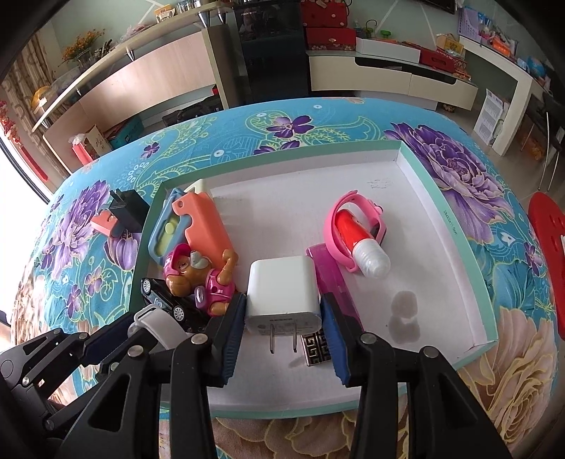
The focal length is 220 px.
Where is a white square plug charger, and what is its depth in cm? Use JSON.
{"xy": [283, 290], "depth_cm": 11.6}
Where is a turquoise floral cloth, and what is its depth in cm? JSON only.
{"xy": [318, 117], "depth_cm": 28.4}
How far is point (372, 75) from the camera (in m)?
0.892
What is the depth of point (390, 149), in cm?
21.4
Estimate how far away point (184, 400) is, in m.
0.046
